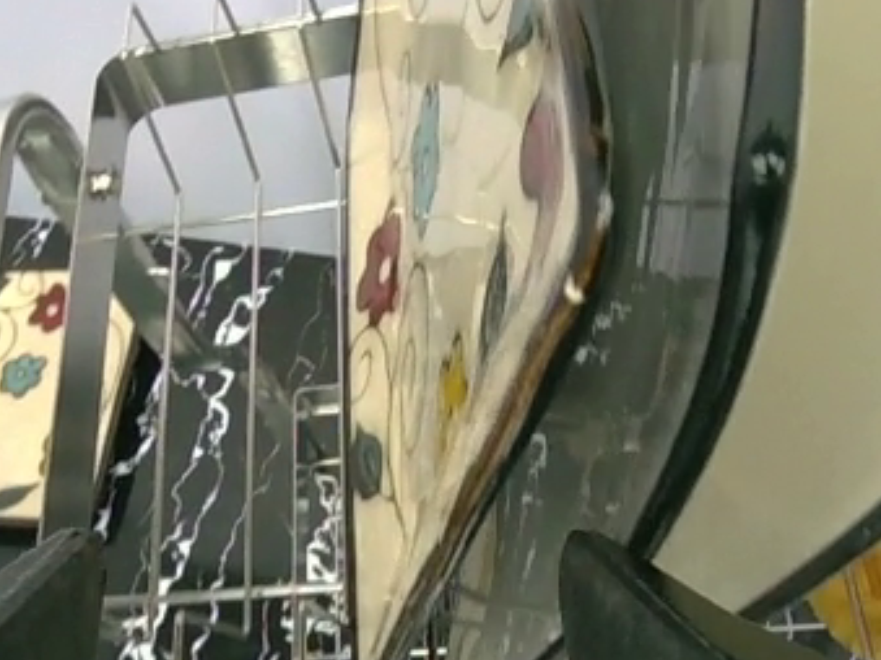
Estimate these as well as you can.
In the approach direction, what's the distance between the fingertips and the flowered plate seen at column 476, row 133?
(A) 3.6 centimetres (B) 7.4 centimetres (C) 1.7 centimetres
-> B
left/right distance from the fingertips to the flowered plate seen at column 476, row 133
(A) 2.6 centimetres right (B) 2.6 centimetres left
-> A
